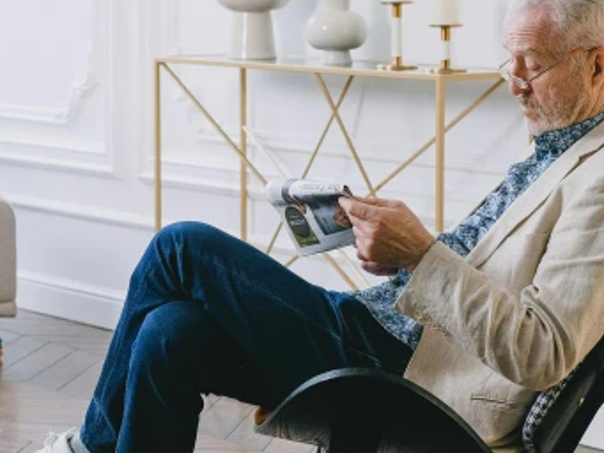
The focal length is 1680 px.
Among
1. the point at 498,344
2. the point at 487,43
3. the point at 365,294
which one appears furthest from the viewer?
the point at 487,43

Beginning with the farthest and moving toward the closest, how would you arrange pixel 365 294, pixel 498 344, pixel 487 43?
1. pixel 487 43
2. pixel 365 294
3. pixel 498 344

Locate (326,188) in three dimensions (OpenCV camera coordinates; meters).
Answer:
(0.04, -0.06, 2.76)

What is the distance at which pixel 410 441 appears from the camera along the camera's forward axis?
2647mm

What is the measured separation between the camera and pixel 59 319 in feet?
18.5

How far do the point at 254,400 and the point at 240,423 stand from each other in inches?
58.3

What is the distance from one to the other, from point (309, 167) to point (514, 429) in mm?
2130

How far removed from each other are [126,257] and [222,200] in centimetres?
50

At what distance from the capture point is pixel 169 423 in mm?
2787

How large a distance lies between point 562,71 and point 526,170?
0.24m

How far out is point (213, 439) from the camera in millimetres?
4226

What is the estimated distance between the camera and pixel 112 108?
547 cm

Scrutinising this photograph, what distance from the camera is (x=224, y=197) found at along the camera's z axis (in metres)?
5.12

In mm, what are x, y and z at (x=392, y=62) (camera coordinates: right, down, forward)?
(231, -421, 4363)

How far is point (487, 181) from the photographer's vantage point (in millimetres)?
4413

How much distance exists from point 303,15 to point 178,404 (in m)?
2.27

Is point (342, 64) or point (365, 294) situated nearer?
point (365, 294)

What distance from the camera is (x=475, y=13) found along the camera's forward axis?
4.40 metres

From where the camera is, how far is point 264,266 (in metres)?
2.85

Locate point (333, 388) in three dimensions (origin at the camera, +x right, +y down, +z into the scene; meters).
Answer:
(0.05, 0.25, 2.59)

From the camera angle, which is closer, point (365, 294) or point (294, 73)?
point (365, 294)

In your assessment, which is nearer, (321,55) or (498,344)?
(498,344)

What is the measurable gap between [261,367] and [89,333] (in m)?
2.64
